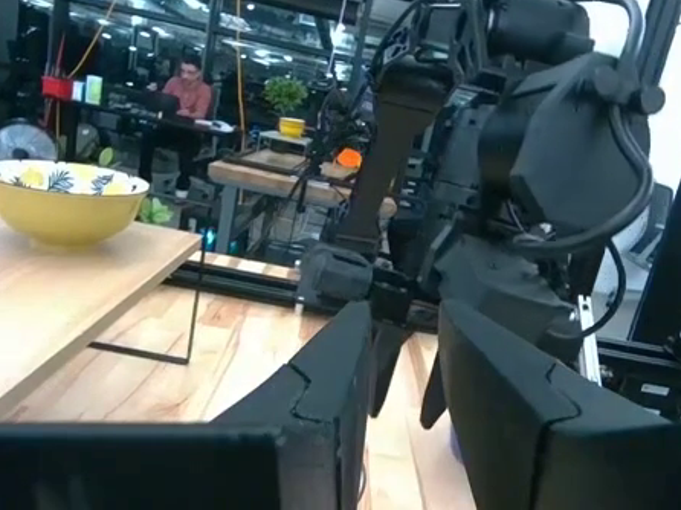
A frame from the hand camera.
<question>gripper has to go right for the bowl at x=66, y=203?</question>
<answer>nope</answer>
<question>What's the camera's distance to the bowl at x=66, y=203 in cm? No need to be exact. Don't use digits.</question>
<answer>thirty-five centimetres</answer>
